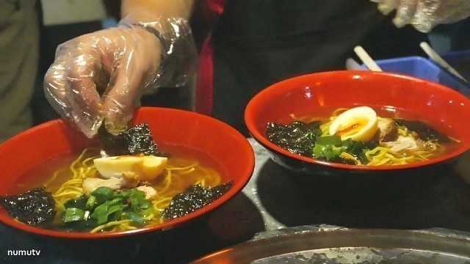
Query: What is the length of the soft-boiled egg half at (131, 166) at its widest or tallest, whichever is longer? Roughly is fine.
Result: It comes to about 6cm.
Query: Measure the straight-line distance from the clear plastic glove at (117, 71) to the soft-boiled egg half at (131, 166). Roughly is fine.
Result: My estimate is 10cm.
